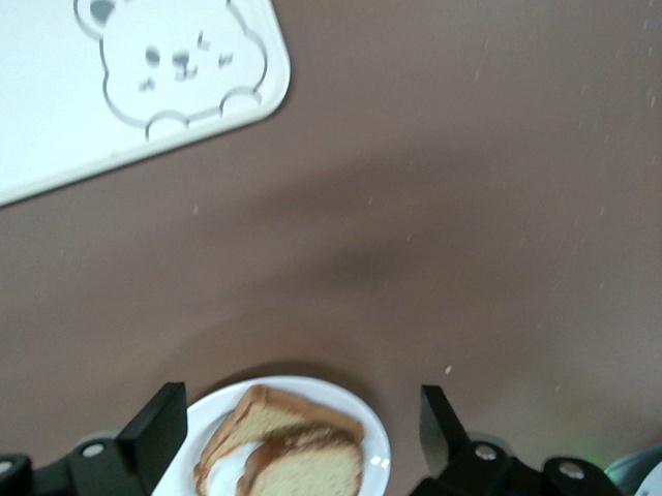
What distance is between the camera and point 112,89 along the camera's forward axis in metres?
0.28

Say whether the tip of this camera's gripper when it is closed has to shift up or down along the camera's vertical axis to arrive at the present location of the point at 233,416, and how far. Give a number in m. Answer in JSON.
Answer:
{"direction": "down", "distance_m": 0.079}

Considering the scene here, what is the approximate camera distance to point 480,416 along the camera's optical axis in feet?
1.43

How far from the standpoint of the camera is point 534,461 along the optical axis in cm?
47.5

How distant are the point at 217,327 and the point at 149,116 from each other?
0.17 meters

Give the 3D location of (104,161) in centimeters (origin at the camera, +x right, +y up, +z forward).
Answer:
(-16.5, 6.4, 28.6)

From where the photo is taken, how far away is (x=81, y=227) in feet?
0.98

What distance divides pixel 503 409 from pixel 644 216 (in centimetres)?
25.4

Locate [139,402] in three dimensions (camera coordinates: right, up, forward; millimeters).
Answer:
(-168, -132, 344)

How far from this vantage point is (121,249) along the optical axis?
0.31 m

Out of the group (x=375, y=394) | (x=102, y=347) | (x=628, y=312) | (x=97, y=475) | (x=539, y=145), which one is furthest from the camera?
(x=628, y=312)

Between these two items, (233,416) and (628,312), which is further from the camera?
(628,312)

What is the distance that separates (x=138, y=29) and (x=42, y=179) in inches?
4.88

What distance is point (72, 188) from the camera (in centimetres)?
28.9

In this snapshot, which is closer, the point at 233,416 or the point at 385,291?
the point at 233,416

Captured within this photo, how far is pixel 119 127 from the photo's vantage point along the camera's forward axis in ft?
0.93

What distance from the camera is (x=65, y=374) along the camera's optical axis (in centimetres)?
32.3

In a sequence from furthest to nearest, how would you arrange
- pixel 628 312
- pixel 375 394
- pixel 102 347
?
pixel 628 312, pixel 375 394, pixel 102 347

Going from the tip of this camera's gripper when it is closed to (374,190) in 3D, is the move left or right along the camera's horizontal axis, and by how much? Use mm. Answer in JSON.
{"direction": "right", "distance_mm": 46}

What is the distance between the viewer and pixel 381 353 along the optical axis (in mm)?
386

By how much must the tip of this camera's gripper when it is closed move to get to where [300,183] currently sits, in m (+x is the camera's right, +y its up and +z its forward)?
(-0.016, 0.114, 0.162)

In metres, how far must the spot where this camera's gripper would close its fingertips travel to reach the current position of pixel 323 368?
0.22

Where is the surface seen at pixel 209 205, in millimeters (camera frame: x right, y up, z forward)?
(-97, 35, 314)

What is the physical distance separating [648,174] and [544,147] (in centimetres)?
12.9

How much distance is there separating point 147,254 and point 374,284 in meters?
0.19

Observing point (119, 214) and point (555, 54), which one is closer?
point (119, 214)

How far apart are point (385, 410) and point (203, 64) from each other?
352 mm
